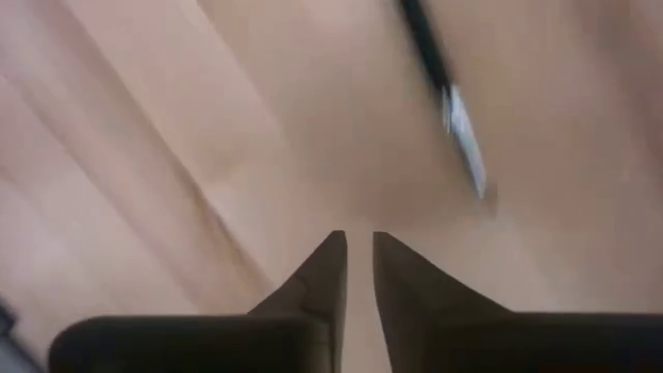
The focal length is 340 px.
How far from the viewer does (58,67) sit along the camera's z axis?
13.1 cm

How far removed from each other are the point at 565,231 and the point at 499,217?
2.0 centimetres

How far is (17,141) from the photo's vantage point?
15.2 cm

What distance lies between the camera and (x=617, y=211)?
0.100 meters

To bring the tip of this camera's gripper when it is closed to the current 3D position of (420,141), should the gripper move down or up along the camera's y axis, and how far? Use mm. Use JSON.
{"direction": "up", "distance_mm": 34}

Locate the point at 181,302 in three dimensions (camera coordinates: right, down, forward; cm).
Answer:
(-7.3, 5.6, 16.6)

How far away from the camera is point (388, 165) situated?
11.2 cm

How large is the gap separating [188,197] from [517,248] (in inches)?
4.95

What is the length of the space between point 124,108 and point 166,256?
6.8 centimetres

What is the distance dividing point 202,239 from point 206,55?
7.6cm

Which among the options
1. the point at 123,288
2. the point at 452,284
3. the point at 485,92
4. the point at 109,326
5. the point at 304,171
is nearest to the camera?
the point at 109,326

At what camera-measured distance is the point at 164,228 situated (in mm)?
150

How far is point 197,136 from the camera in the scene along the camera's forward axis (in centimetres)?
12.7

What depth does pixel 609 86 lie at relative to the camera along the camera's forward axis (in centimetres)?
8.9

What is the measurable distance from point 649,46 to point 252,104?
0.367ft

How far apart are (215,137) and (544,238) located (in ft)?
0.390

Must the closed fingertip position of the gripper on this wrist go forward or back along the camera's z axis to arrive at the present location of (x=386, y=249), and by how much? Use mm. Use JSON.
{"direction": "back", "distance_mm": 19}

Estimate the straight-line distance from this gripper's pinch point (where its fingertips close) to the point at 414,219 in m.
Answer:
0.023

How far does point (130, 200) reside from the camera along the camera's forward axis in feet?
0.486

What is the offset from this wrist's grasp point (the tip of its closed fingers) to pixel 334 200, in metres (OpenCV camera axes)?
(-0.009, -0.014, 0.013)

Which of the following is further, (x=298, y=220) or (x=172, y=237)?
(x=172, y=237)

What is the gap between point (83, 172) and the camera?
149 millimetres

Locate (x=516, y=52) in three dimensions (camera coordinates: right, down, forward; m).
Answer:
(0.051, -0.037, 0.091)

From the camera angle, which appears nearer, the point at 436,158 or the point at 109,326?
the point at 109,326

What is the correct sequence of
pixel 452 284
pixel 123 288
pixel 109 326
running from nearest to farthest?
pixel 109 326 → pixel 452 284 → pixel 123 288

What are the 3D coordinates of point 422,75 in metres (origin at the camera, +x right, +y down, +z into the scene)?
(0.028, -0.034, 0.099)

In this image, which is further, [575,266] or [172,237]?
[172,237]
